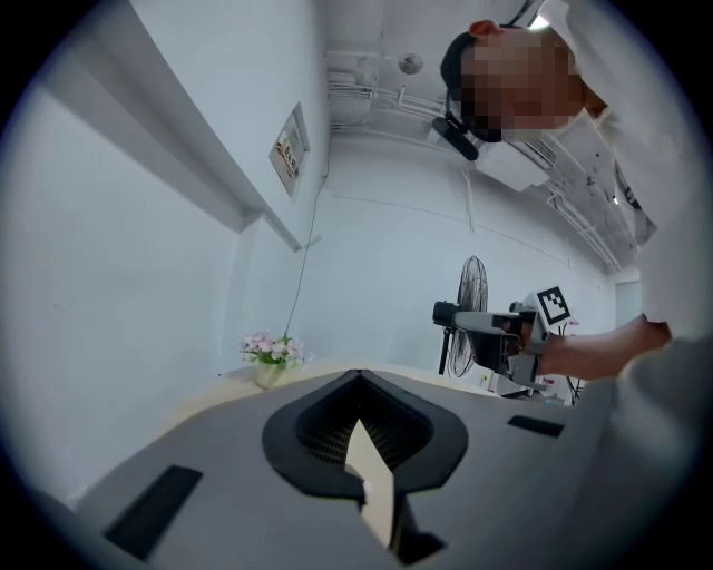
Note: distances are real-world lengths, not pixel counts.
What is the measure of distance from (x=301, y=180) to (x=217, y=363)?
1338 millimetres

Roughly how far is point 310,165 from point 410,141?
1.401m

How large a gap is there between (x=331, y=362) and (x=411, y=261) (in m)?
1.246

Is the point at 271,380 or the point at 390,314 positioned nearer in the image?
the point at 271,380

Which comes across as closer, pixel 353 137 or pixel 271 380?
pixel 271 380

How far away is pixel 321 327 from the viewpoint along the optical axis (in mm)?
1505

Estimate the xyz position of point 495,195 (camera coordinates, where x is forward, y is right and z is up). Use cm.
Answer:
(179.3, 189.4, 125.3)

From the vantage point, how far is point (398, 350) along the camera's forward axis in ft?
5.049

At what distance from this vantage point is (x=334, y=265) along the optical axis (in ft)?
5.148

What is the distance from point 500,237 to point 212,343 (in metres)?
2.913

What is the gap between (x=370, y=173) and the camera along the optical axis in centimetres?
170.4

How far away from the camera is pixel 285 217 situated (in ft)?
3.308

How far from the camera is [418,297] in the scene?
159.5cm

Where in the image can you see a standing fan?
(471,294)

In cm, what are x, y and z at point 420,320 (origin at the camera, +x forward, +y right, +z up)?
(157.7, 60.3, -34.6)

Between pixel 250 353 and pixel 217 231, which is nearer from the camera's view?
pixel 250 353

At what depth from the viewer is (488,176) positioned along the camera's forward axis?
1804 millimetres

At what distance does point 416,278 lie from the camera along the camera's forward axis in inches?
63.43
